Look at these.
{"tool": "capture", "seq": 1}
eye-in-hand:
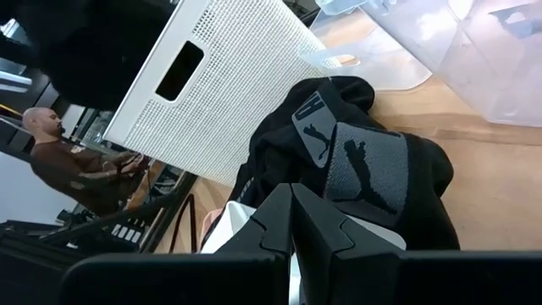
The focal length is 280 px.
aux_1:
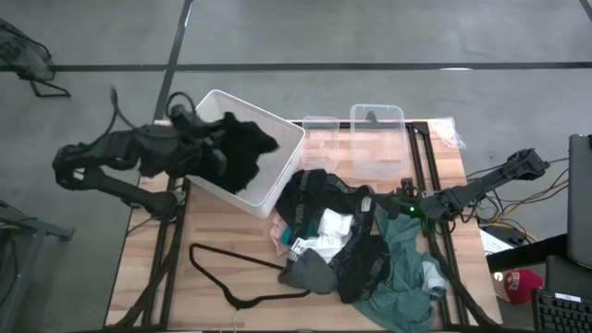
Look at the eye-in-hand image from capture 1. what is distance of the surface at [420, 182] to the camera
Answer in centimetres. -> The surface at [420, 182] sits about 10.4 cm away.
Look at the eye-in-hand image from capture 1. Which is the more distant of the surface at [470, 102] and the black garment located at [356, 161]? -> The surface at [470, 102], I'd say.
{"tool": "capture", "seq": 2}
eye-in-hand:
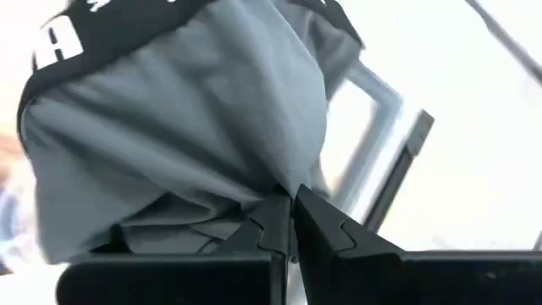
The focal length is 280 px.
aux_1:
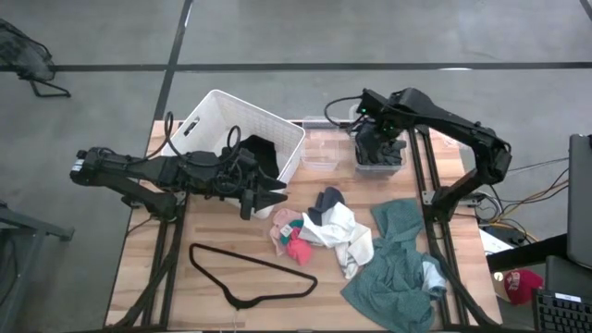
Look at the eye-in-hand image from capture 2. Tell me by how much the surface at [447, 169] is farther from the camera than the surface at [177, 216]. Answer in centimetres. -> It's 29.5 cm deeper.
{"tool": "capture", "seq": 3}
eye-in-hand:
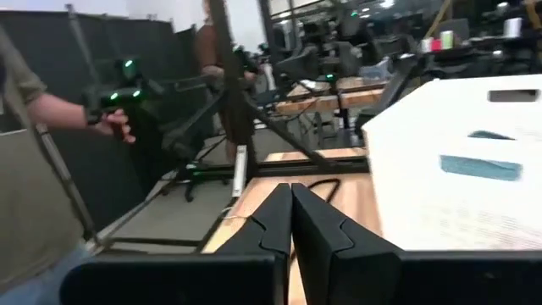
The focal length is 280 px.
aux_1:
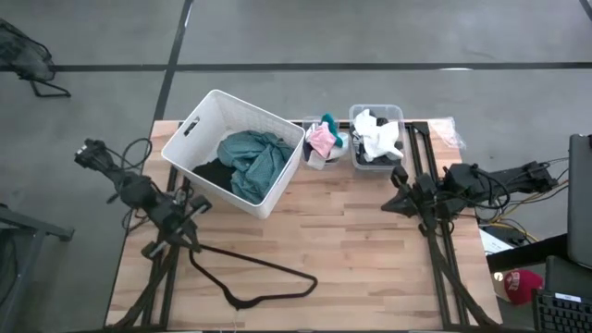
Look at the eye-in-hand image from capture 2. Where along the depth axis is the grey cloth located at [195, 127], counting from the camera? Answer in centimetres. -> Maybe 10.2 cm.
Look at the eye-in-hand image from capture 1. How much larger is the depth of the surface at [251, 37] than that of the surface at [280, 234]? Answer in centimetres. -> 25.9 cm.
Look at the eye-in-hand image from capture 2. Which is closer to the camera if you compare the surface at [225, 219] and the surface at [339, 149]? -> The surface at [225, 219] is the nearer one.
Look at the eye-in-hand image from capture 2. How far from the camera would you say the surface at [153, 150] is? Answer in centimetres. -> I'd say 10.1 cm.
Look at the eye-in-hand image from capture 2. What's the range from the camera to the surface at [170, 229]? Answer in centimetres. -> Somewhere near 11.8 cm.
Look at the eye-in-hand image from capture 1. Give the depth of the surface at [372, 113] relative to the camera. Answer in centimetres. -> It's 29.4 cm away.
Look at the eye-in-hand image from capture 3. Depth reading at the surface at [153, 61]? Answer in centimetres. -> Roughly 316.4 cm.
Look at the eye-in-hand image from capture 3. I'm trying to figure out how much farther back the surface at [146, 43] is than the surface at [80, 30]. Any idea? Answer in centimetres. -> The gap is 76.4 cm.
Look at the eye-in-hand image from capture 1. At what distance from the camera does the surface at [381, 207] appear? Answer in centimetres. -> It's 10.5 cm away.
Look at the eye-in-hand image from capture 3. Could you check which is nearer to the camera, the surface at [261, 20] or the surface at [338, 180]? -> It's the surface at [338, 180].
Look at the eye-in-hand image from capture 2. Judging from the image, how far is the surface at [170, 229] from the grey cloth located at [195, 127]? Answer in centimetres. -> I'd say 4.7 cm.
